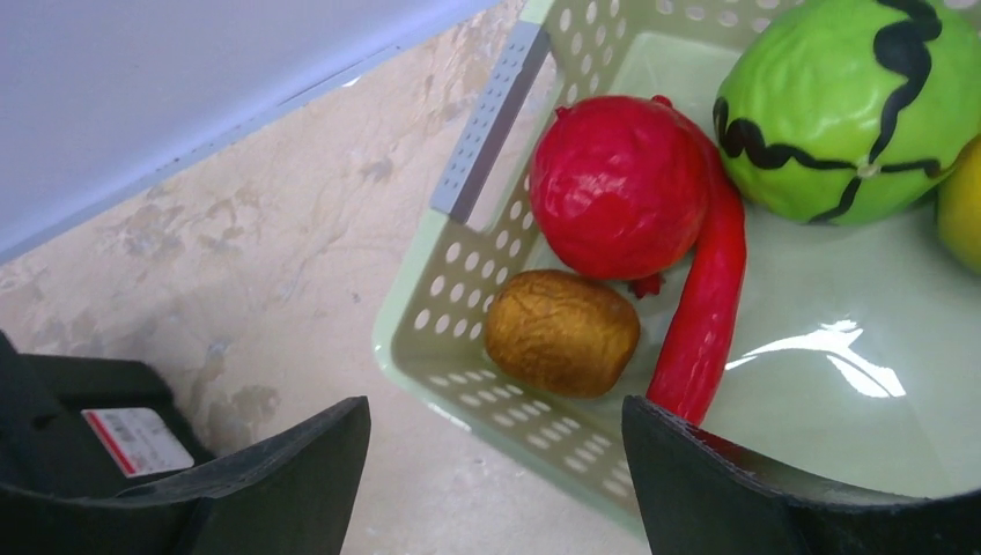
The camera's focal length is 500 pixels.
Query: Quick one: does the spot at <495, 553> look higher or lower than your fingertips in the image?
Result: Lower.
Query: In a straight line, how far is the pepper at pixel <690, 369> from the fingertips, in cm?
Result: 8.9 cm.
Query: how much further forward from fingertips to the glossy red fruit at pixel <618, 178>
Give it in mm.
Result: 76 mm.
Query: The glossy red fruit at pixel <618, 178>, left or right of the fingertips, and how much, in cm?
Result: Right 4.6 cm.
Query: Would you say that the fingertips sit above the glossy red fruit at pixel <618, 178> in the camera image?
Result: No.
